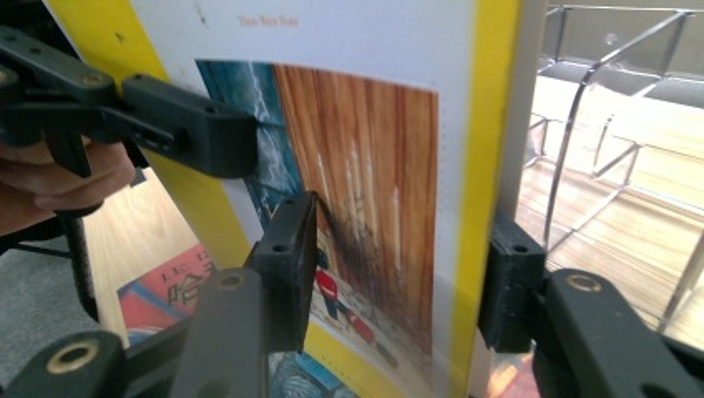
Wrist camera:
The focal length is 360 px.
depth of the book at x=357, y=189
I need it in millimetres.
About 94mm
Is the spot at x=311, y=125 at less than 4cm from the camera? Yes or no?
No
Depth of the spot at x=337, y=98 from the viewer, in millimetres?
About 81mm
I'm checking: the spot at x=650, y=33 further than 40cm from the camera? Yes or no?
No
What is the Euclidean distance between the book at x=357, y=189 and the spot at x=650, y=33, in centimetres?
About 23.9cm
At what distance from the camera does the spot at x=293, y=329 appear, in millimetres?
About 75mm
